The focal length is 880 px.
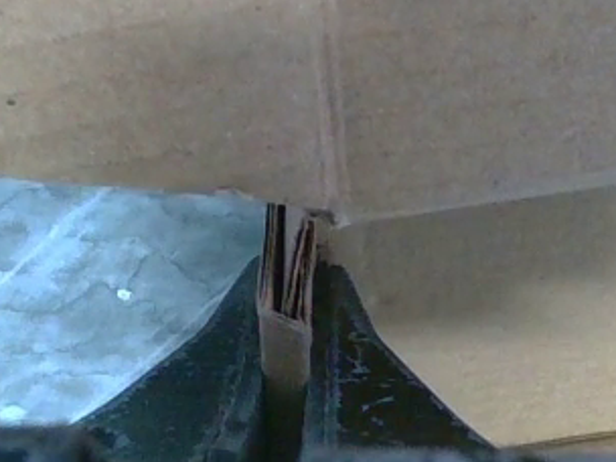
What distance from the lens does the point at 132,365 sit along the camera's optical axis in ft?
0.522

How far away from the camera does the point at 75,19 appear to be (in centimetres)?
8.0

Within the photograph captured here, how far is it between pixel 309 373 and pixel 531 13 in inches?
1.75

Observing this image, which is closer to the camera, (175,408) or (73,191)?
(175,408)

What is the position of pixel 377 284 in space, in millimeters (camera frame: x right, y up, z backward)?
(12, -9, -152)

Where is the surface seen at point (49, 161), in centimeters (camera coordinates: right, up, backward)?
(-2.6, 0.7, -8.8)

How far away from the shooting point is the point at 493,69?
0.281 feet

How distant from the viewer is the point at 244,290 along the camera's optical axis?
0.127 meters

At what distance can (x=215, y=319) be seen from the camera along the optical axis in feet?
0.371

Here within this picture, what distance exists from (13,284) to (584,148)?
96 millimetres

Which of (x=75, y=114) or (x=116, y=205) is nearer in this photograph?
(x=75, y=114)

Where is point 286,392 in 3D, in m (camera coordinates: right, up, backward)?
(-0.002, -0.017, -0.094)

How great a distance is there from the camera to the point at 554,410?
0.175 meters

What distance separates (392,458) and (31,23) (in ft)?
0.200

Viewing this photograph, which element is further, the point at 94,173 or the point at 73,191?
the point at 73,191

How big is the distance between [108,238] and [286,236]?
1.25 inches

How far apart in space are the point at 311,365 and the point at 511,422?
90 mm

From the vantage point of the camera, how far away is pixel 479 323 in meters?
0.160

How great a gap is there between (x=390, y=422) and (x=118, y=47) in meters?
0.043

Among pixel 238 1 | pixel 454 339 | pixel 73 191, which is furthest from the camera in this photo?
pixel 454 339

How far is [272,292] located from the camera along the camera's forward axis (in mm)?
126

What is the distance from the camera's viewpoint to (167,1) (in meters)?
0.080

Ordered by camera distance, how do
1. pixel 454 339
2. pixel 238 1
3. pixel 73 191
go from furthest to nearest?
1. pixel 454 339
2. pixel 73 191
3. pixel 238 1
